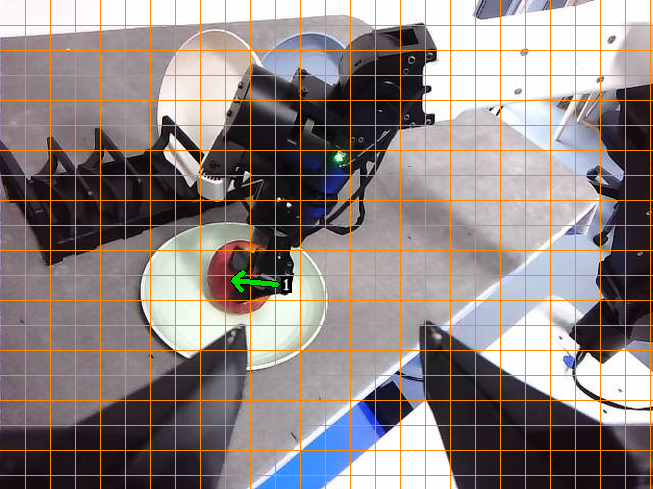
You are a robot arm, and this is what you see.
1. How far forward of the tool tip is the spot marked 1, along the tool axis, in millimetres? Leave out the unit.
308
